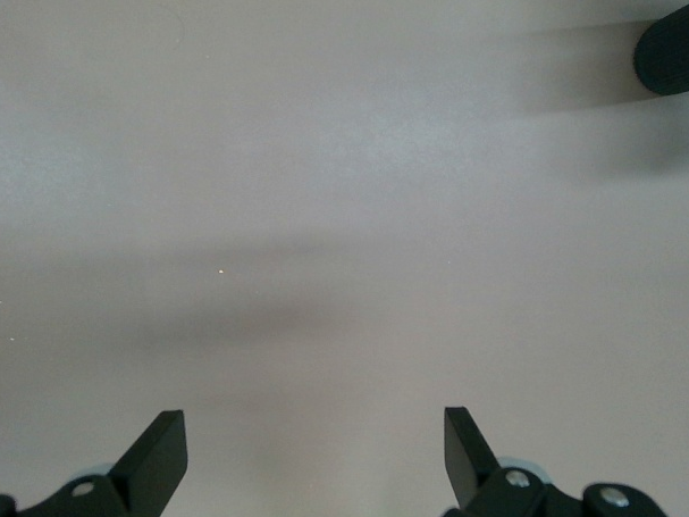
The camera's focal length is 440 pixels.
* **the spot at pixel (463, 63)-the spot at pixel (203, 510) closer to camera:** the spot at pixel (463, 63)
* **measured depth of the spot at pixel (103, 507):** 10 centimeters
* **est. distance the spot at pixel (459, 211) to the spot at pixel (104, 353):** 53 centimeters
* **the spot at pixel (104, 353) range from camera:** 62 centimeters
